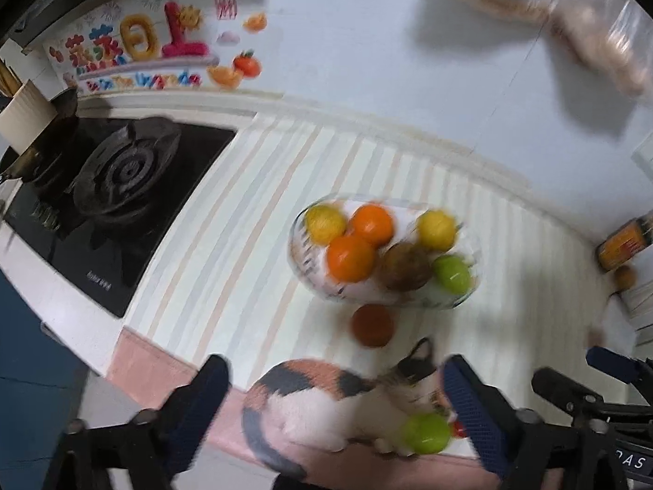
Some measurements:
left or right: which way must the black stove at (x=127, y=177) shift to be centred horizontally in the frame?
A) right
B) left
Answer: A
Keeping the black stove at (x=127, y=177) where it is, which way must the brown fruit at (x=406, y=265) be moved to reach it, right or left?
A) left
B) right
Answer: A
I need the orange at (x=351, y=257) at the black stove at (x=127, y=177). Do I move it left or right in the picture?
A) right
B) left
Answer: B
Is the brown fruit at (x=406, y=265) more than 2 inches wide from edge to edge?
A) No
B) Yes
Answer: B
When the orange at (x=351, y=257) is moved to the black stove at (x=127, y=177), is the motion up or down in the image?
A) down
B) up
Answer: B
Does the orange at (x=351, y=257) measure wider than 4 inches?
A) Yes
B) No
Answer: B
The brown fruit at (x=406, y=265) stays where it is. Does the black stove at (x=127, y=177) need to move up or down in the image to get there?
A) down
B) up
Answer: A
